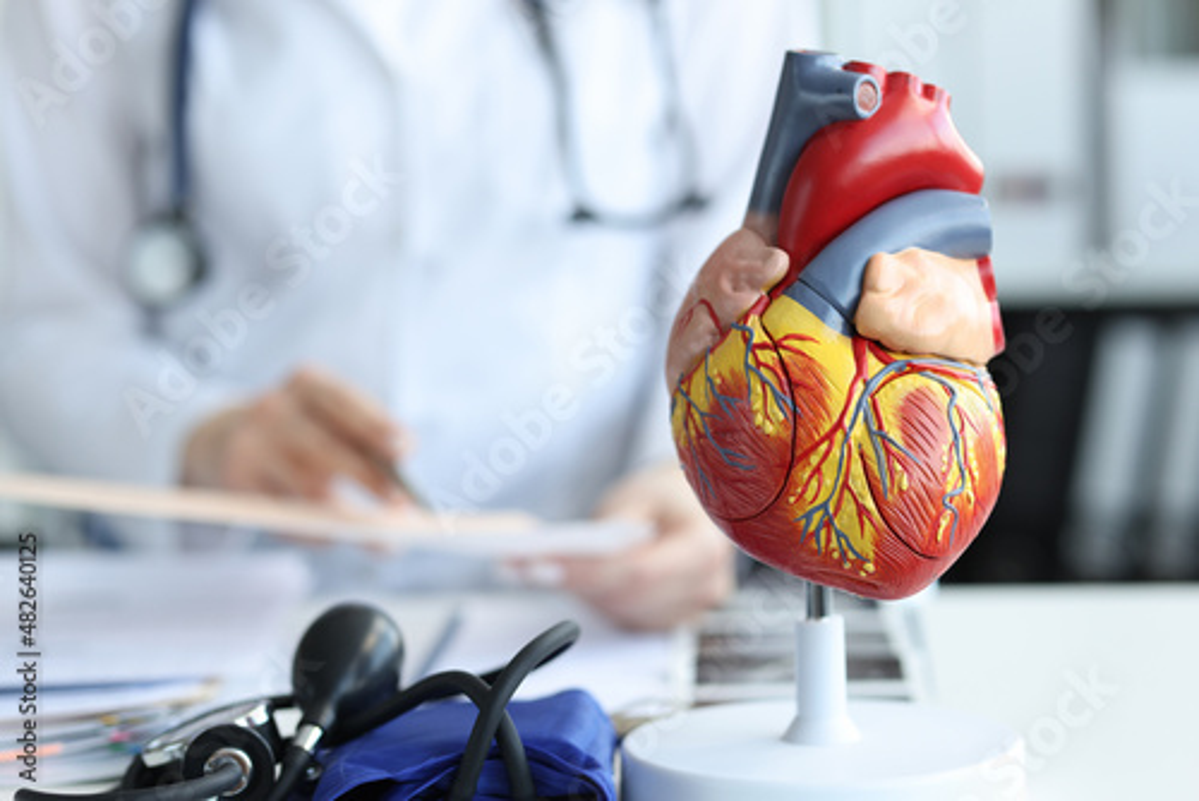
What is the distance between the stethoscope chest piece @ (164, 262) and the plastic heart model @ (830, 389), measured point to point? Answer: 18.2 in
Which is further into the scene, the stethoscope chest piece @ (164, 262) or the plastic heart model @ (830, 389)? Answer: the stethoscope chest piece
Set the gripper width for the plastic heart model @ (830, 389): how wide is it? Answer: 3.3 in
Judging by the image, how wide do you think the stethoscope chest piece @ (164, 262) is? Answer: 1.8 in
